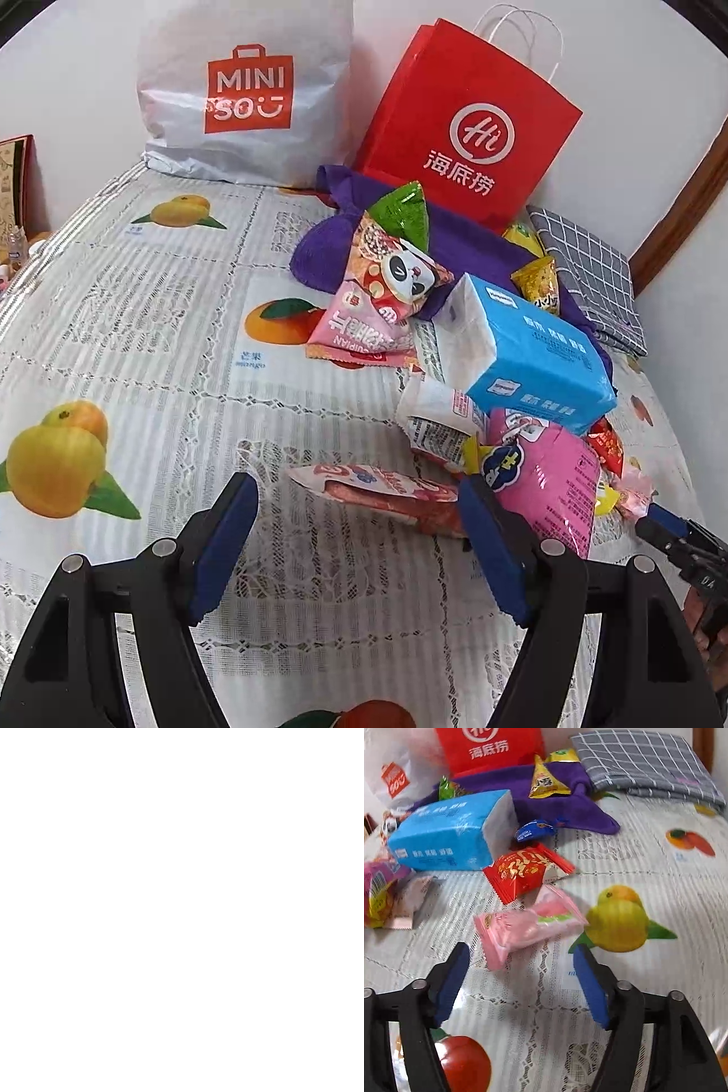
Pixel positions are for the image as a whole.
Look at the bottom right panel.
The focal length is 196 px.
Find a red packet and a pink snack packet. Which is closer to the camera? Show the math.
Red packet: at (528, 870), depth ≈ 15.9 cm
Pink snack packet: at (528, 927), depth ≈ 12.7 cm
Comparison: 12.7 < 15.9
Closer to the camera: pink snack packet
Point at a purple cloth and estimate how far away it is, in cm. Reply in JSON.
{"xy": [549, 801], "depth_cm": 21.3}
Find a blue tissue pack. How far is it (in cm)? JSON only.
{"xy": [451, 836], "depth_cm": 17.8}
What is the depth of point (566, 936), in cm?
13.8
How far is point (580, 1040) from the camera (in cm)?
9.0
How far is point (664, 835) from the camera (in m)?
0.187
